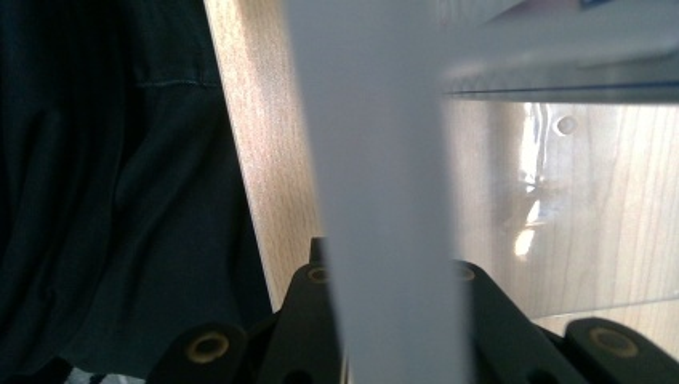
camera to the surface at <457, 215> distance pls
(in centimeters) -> 12.0 centimeters
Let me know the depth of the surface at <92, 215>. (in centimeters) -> 15.9 centimeters
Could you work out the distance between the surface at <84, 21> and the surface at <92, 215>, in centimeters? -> 8.2 centimeters
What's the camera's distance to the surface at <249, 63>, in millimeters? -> 106 millimeters
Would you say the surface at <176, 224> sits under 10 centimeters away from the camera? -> no
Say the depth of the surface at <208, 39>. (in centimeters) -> 15.1 centimeters
